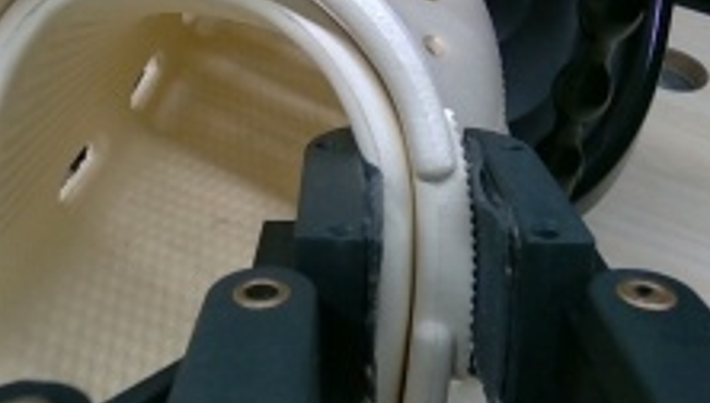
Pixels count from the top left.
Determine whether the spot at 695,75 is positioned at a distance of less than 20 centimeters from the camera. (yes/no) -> no
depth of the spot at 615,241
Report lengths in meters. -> 0.351 meters.
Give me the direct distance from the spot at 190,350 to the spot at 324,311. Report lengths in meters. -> They're about 0.019 meters apart.
